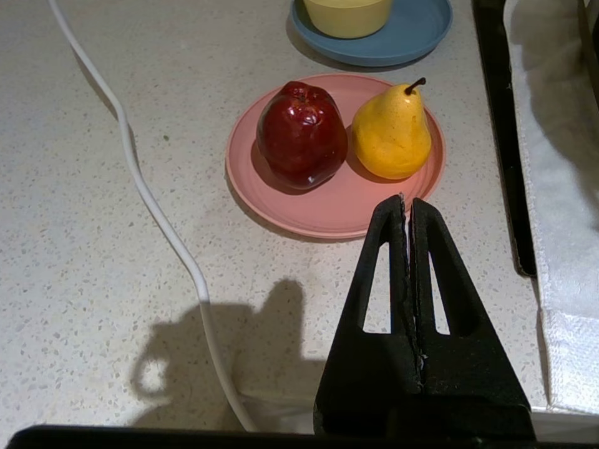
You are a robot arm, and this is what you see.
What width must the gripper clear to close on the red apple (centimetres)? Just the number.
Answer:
7.1
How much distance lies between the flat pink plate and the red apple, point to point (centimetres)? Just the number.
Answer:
7.2
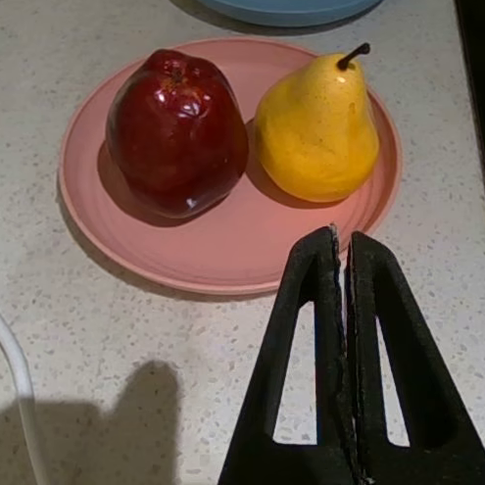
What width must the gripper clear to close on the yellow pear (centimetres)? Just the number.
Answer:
6.3
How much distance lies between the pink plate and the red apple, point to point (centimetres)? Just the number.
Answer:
7.2
